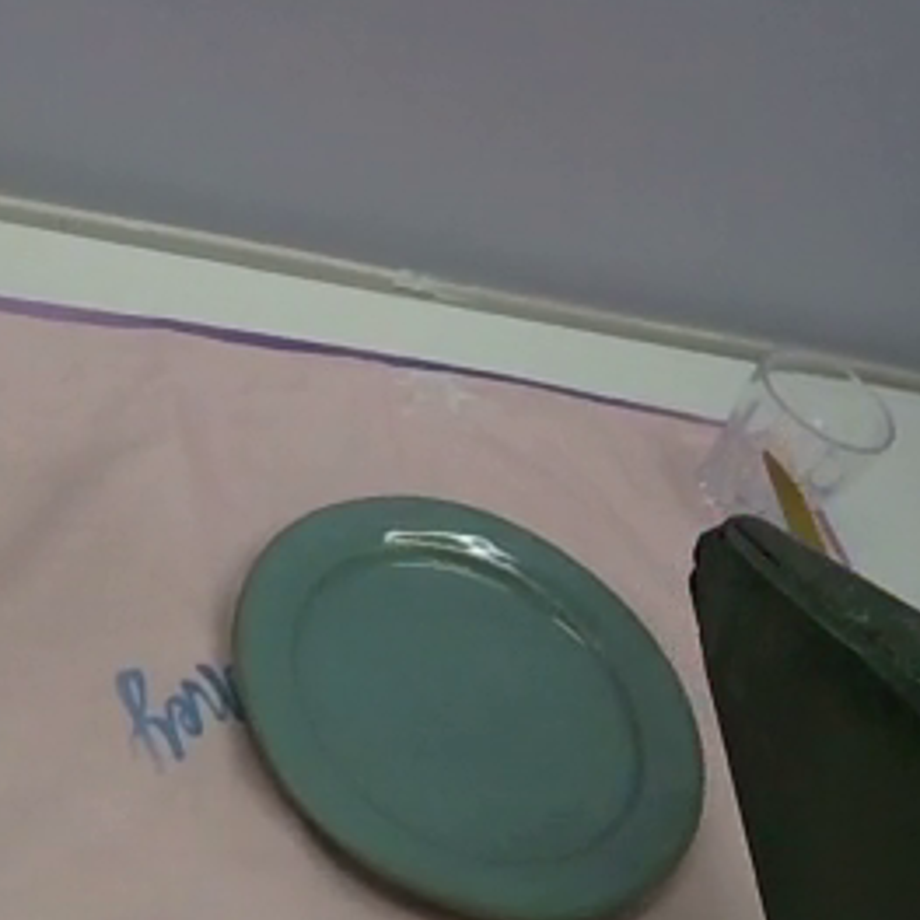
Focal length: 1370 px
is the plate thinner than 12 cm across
nope
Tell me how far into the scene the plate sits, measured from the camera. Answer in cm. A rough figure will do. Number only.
59
